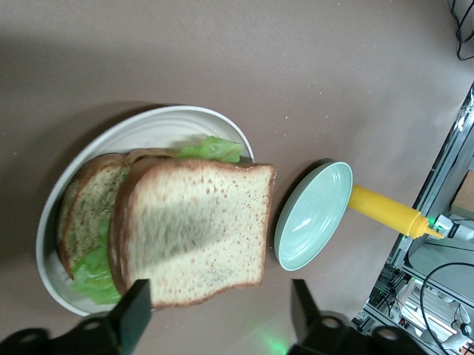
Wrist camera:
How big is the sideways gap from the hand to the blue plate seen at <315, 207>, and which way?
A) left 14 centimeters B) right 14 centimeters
B) right 14 centimeters
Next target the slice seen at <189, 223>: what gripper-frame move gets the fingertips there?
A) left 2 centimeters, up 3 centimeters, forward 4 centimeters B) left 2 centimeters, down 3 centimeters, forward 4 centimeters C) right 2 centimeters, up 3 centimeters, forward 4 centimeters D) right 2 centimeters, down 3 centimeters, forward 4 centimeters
A) left 2 centimeters, up 3 centimeters, forward 4 centimeters
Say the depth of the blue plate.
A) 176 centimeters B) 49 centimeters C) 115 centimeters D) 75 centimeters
B) 49 centimeters
